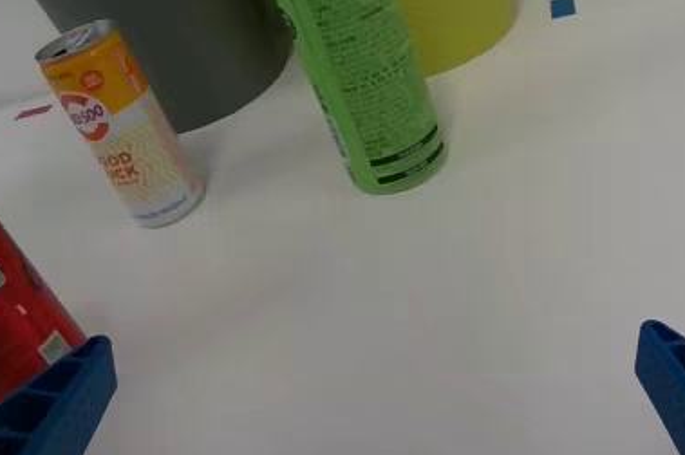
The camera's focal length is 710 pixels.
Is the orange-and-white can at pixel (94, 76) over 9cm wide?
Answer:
nope
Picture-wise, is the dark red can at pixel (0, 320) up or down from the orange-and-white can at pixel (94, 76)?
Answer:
down
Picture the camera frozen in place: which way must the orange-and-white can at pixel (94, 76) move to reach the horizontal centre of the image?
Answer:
right
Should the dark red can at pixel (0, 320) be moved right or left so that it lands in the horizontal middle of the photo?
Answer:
right
